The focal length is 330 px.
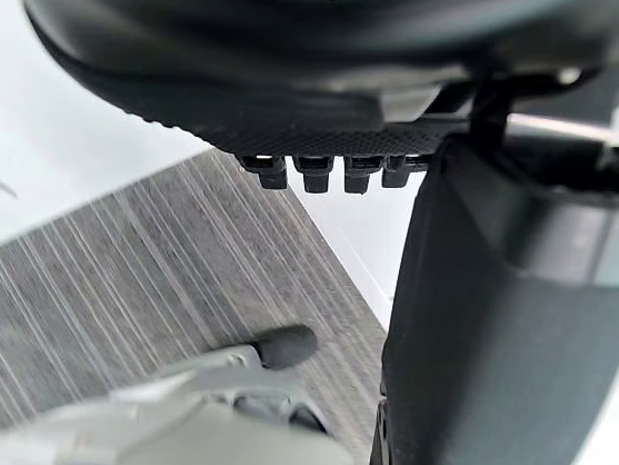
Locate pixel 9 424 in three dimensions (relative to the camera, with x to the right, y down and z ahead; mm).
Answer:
(-464, 298, 526)

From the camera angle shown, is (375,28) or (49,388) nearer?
(375,28)

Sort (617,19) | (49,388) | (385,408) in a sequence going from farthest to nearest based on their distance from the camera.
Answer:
(49,388) > (385,408) > (617,19)

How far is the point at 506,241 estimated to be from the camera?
0.039m

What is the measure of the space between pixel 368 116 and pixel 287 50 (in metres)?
0.017

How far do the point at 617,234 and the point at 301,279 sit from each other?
62.4 centimetres

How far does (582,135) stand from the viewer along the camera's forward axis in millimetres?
42

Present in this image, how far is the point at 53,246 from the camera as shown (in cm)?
60.4

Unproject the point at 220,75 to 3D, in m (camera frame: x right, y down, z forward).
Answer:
(-0.013, -0.024, 0.052)

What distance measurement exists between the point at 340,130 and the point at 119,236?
0.660 m

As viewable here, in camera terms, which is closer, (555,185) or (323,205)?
(555,185)

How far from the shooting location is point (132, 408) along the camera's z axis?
0.446 ft

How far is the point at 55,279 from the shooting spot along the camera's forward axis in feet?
1.937

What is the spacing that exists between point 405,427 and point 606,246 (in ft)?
0.141

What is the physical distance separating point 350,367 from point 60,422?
548 mm

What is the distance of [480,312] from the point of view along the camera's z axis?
4.3 centimetres

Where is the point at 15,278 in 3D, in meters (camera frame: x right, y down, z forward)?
(-0.489, 0.077, 0.581)

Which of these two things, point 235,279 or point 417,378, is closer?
point 417,378

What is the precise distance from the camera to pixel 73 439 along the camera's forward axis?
0.372 feet

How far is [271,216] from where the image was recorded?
0.675 meters

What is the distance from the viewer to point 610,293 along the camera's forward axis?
38mm

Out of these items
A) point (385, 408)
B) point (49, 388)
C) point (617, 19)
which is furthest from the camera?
point (49, 388)

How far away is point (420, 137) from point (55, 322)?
2.283 feet
